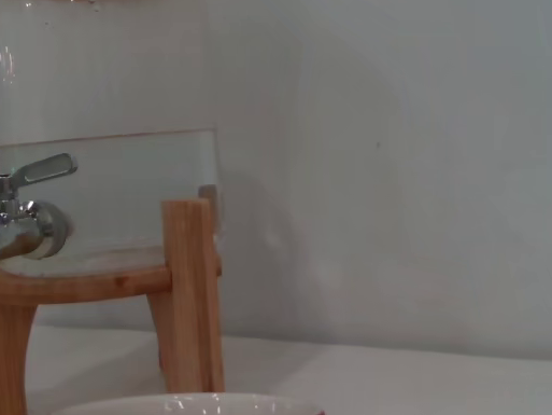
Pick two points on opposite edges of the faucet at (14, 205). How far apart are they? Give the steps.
Real span ~ 5.0 cm
Edges: (4, 175), (32, 257)
Span in pixels = sqrt((32 - 4)**2 + (257 - 175)**2) = 87 px
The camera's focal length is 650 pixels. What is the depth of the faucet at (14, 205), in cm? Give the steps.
Distance from the camera = focal length * real span / span in pixels = 650 * 5.0 / 87 = 37.4 cm
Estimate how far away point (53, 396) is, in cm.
47.1
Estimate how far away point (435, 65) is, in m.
0.49
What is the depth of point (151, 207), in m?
0.39
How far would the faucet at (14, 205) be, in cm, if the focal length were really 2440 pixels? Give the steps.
Distance from the camera = focal length * real span / span in pixels = 2440 * 5.0 / 87 = 140.2 cm
